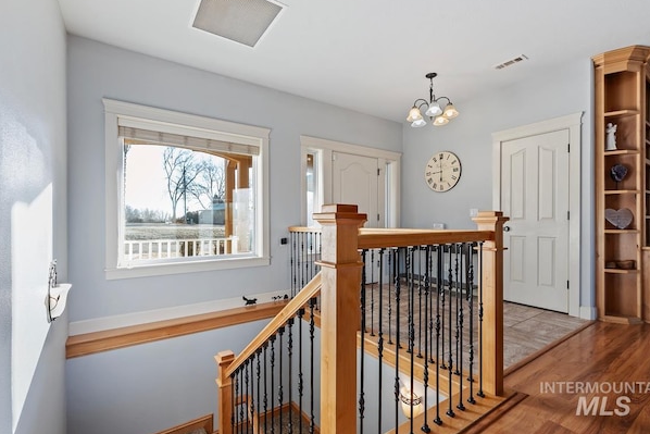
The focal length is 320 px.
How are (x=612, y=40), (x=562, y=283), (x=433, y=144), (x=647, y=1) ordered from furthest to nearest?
1. (x=433, y=144)
2. (x=562, y=283)
3. (x=612, y=40)
4. (x=647, y=1)

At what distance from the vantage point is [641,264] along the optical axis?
3124 millimetres

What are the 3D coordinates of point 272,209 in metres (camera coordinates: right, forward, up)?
(-0.67, 4.00, 0.10)

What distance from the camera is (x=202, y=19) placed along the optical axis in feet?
8.62

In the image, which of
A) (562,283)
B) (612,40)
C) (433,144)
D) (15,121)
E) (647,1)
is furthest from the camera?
(433,144)

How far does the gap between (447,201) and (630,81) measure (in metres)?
2.28

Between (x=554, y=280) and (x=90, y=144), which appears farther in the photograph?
(x=554, y=280)

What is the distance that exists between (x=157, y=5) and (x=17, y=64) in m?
1.40

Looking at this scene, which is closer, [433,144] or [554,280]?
[554,280]

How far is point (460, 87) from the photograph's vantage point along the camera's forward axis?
394cm

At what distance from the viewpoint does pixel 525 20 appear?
2586 mm

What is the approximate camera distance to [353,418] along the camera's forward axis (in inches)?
47.9

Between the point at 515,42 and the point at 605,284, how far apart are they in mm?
2599

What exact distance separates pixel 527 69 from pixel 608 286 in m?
2.46

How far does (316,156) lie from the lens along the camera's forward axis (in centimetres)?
450

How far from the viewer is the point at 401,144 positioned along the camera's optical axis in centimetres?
534

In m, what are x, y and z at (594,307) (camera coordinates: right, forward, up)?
(2.75, 3.23, -0.92)

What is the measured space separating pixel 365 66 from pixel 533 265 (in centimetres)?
298

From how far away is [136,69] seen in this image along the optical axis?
10.4 feet

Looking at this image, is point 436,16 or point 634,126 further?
point 634,126

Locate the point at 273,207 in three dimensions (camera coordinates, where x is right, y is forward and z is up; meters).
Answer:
(-0.66, 4.01, 0.12)

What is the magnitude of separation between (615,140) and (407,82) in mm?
2251

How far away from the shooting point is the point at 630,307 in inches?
126
